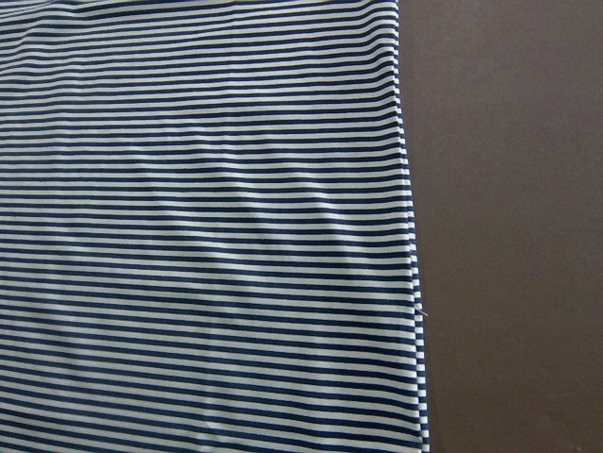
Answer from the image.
From the camera's viewpoint, the closer of the surface at (147, 140) and the surface at (460, 231) is the surface at (460, 231).
The distance from the camera to the surface at (329, 238) is 251mm.
The distance between the lens and the surface at (541, 420) is 214mm.
Between the surface at (372, 83) and the surface at (433, 392), the one closer to the camera is the surface at (433, 392).
The vector from the surface at (147, 140) to the surface at (541, 420) has a length of 278mm.
Looking through the camera, the surface at (98, 382) is about 260mm away.
